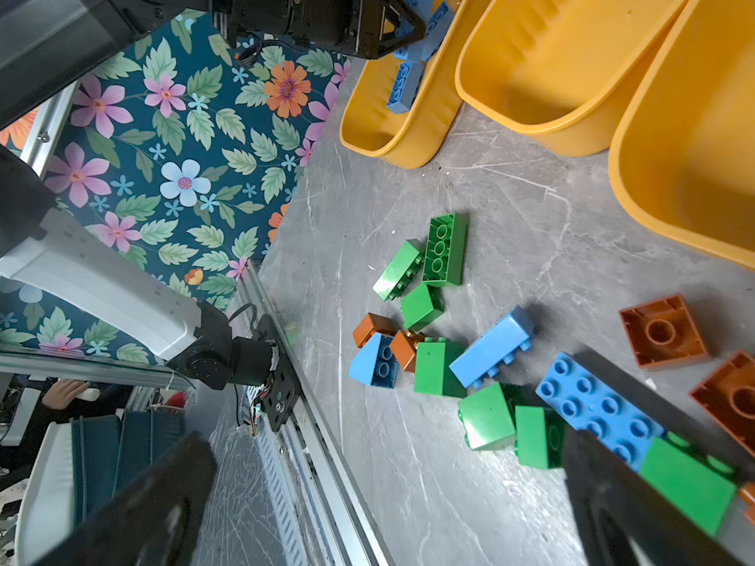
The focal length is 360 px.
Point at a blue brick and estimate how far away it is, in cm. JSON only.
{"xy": [511, 336], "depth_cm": 25.1}
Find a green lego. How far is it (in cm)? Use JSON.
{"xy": [691, 479], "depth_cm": 16.2}
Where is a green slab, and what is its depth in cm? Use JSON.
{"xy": [436, 382], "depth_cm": 28.4}
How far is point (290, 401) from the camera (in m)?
0.484
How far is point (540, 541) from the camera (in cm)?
22.7
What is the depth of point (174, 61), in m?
0.641
